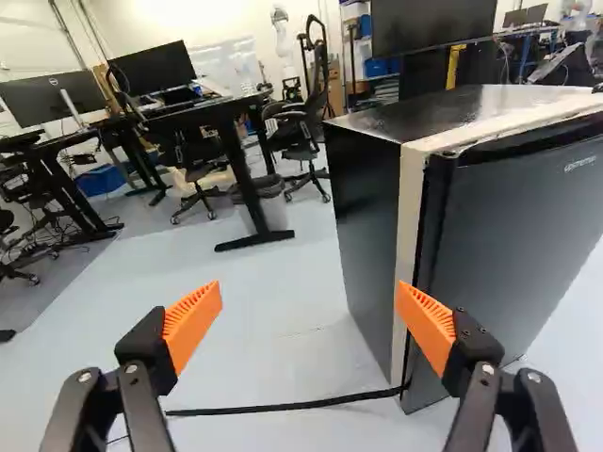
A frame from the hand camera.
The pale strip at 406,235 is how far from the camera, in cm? 37.5
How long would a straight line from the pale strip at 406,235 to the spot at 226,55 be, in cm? 502.8
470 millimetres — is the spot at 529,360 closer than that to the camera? Nope.
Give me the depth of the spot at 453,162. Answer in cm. 24.9
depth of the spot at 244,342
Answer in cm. 98.7
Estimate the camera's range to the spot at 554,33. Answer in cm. 409.3
